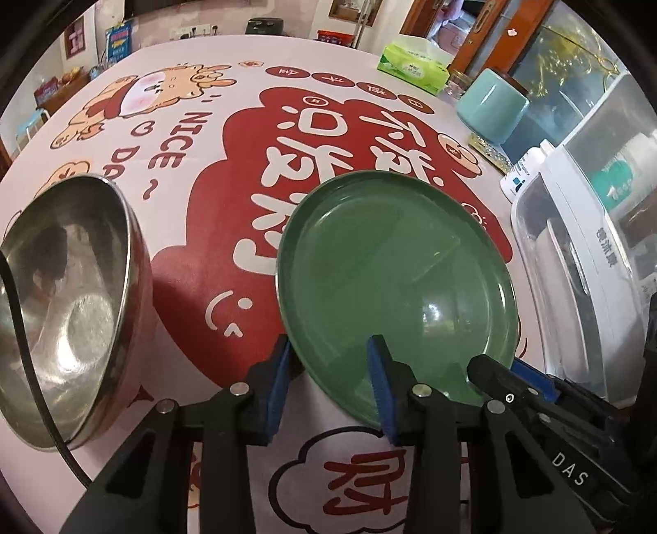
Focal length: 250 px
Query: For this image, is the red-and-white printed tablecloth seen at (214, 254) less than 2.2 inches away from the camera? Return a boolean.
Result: false
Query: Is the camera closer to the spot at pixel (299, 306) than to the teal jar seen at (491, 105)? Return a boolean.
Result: true
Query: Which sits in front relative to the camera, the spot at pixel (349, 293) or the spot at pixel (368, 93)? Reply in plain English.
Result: The spot at pixel (349, 293) is nearer the lens.
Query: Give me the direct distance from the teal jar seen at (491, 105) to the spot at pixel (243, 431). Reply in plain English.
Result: Estimated: 19.6 inches.
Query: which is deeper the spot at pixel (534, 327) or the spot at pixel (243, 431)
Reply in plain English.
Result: The spot at pixel (534, 327) is more distant.
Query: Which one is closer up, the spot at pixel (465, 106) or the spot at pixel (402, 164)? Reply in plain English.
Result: The spot at pixel (402, 164), it seems.
